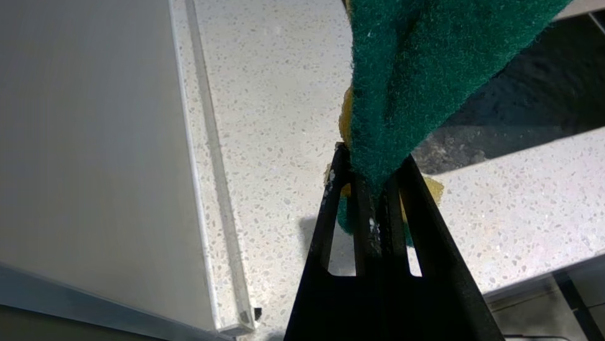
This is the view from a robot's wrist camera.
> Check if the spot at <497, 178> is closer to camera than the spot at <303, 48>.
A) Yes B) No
A
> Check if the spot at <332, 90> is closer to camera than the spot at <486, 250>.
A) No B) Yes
A
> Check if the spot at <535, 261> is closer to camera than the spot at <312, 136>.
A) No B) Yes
B
